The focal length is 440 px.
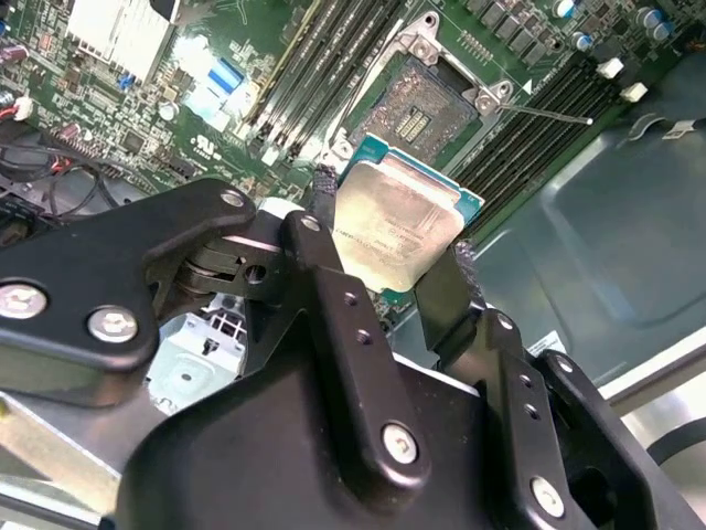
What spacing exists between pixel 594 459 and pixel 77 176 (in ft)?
1.06

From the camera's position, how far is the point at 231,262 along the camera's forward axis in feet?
0.33

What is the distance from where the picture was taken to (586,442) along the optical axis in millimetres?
96

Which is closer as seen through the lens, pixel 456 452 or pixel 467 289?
pixel 456 452

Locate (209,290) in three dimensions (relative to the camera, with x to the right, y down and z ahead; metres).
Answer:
(-0.033, 0.007, 0.102)

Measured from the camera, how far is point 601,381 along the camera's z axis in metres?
0.17

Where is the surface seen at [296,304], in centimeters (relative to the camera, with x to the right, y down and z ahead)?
(-1.1, 0.9, 9.1)

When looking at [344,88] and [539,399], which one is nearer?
[539,399]

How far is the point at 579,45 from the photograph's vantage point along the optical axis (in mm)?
223

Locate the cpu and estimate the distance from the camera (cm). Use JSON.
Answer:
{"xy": [403, 215], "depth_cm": 14.1}

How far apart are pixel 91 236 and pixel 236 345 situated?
0.20m

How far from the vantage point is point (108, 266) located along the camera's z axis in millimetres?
70

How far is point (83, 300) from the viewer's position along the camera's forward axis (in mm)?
62

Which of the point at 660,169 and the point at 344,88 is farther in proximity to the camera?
the point at 344,88

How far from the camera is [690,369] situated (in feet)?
0.50

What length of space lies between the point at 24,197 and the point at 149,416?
0.29m

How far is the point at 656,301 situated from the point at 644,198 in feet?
0.20

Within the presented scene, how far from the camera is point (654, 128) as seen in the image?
0.23 metres
